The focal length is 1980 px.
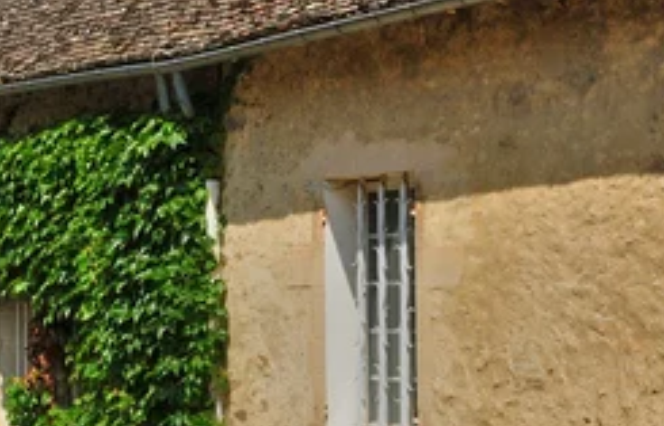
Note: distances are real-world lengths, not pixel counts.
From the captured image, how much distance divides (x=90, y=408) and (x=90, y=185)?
56.7 inches

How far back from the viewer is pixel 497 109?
9815mm

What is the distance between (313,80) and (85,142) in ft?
7.68

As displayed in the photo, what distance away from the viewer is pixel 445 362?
10.2 metres

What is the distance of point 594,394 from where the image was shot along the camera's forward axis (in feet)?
30.1

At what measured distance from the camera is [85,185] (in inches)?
506

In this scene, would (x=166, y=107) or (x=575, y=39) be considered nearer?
(x=575, y=39)

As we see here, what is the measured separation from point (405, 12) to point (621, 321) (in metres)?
1.93

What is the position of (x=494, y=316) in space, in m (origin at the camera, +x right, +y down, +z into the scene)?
(0.80, 0.51, 9.83)

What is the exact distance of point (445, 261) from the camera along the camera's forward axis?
10.2 metres

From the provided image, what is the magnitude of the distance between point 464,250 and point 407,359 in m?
0.97

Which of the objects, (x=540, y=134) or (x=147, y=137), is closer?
(x=540, y=134)

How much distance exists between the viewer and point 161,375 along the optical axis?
39.6 ft

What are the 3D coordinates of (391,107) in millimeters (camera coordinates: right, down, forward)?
(317, -562, 10562)

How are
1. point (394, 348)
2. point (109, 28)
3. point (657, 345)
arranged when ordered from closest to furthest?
1. point (657, 345)
2. point (394, 348)
3. point (109, 28)

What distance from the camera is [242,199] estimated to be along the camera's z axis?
1177cm

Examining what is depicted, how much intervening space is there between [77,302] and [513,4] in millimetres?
4594

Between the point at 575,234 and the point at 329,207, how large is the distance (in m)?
2.12

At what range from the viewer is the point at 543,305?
951 centimetres

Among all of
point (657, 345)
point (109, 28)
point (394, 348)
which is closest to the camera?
point (657, 345)

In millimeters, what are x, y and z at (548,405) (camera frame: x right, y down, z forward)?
(1024, 909, 9461)

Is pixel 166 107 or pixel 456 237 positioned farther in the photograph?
pixel 166 107

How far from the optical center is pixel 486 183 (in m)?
9.89
